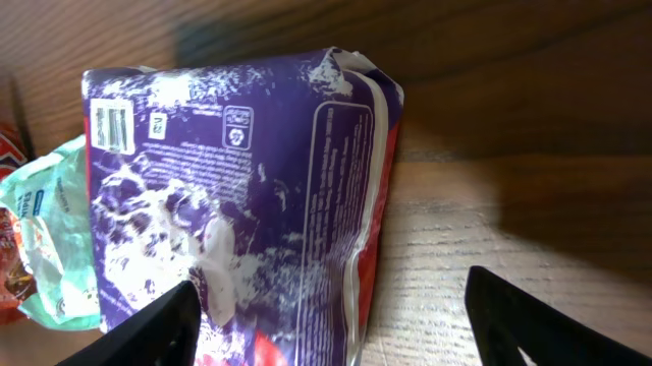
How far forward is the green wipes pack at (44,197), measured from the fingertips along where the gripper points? approximately 10.0 centimeters
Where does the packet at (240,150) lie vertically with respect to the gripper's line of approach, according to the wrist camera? up 4.2 centimeters
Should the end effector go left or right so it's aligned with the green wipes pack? left
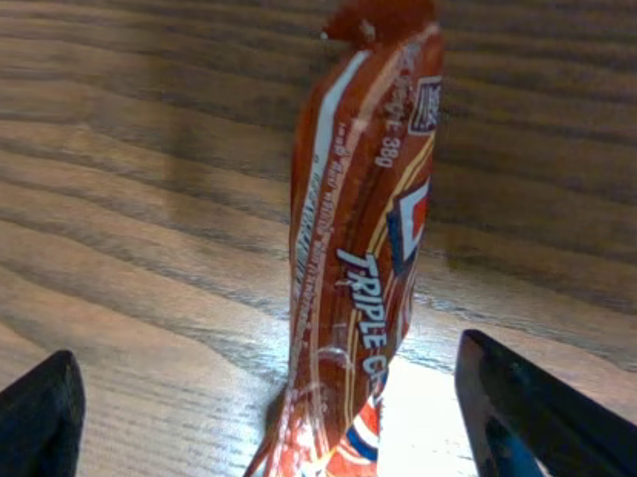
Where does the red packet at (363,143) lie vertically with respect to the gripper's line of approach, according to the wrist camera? up 4.8 centimeters
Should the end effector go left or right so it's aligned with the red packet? right
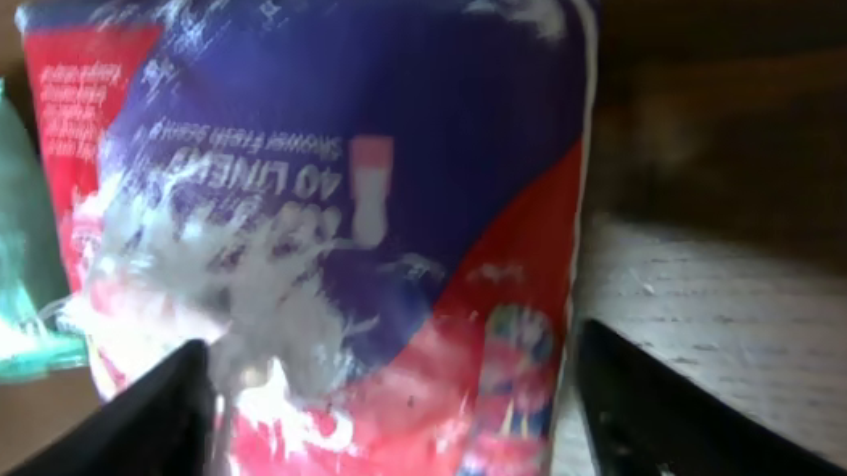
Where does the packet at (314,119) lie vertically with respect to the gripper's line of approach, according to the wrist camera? up 4.7 centimeters
